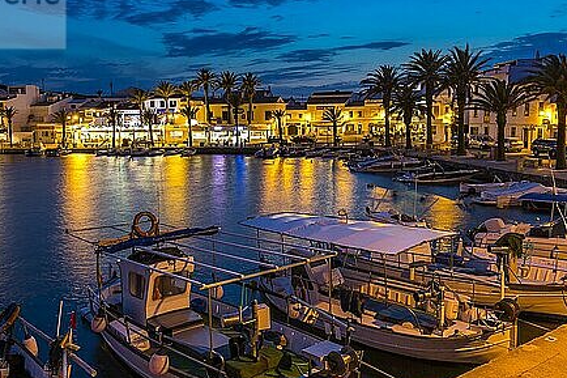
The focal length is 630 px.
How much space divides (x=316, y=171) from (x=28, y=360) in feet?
217

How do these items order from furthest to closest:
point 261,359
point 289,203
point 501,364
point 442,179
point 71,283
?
point 442,179
point 289,203
point 71,283
point 261,359
point 501,364

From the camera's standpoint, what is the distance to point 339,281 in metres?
18.1

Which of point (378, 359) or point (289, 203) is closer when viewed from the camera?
point (378, 359)

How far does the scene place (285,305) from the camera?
722 inches

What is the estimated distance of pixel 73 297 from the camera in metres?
23.6

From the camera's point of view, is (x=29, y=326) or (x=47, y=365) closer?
(x=47, y=365)

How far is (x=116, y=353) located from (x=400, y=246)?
7.63 metres

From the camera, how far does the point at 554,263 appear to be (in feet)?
67.4

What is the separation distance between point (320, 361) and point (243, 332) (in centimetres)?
266

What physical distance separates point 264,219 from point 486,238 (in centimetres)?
982

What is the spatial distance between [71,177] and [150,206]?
29.1 m

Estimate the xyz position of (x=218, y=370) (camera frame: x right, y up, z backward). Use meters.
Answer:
(-1.31, -3.68, -12.60)

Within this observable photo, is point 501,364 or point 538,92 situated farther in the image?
point 538,92

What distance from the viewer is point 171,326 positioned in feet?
49.4

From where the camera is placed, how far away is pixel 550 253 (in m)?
22.4

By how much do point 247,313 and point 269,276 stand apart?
4.55 meters

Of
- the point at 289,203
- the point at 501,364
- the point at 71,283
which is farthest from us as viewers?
the point at 289,203

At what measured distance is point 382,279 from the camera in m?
18.9

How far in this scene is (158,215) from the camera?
43.3 metres

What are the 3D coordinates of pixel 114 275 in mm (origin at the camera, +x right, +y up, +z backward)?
(-5528, -2818, -20329)

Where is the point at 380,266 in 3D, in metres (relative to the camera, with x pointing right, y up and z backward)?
(3.12, -2.48, -20.29)

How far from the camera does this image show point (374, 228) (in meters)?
17.3
